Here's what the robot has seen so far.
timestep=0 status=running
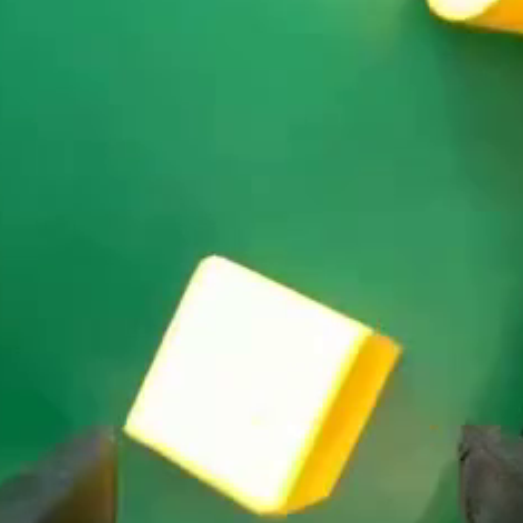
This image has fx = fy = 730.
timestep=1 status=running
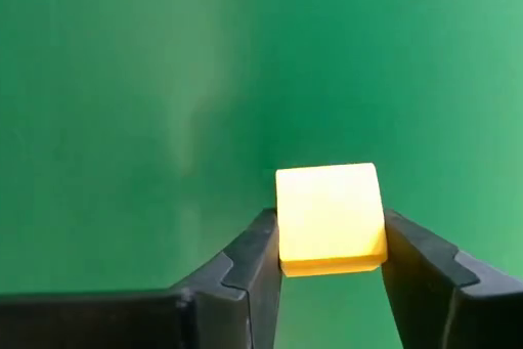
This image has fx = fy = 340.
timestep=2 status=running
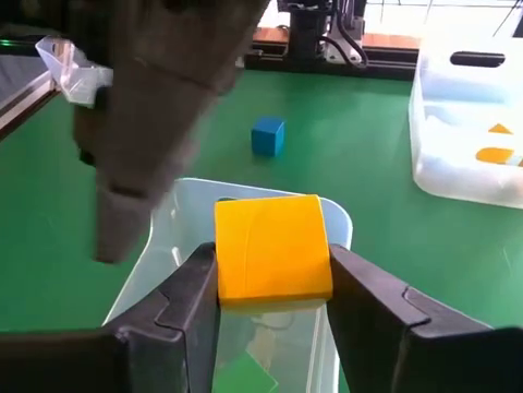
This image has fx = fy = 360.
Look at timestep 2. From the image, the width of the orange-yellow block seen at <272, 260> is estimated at 3.1 cm.
